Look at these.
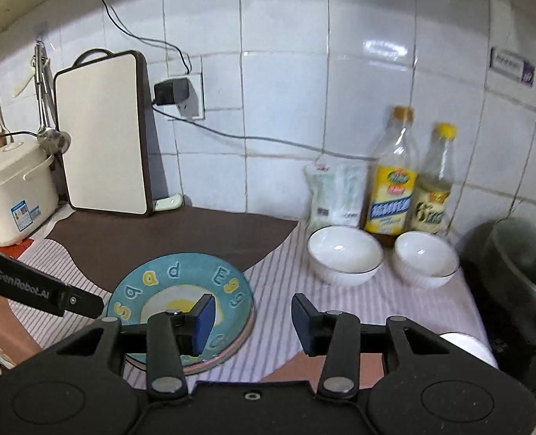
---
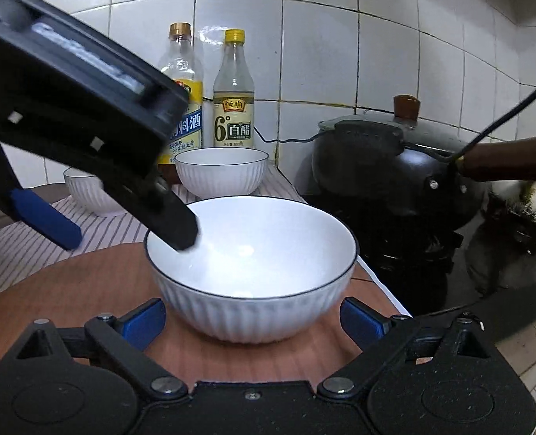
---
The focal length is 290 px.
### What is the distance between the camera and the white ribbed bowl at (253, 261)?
19.5 cm

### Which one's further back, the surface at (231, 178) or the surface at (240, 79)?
the surface at (240, 79)

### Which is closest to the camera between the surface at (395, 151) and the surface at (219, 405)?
the surface at (219, 405)

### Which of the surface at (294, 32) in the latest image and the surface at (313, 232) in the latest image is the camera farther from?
the surface at (294, 32) in the latest image

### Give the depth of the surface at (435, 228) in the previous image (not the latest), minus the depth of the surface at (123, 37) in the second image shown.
10.4 cm

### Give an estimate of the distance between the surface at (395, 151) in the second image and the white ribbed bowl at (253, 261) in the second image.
19.2 cm

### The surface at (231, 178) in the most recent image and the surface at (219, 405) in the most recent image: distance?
28.1 cm

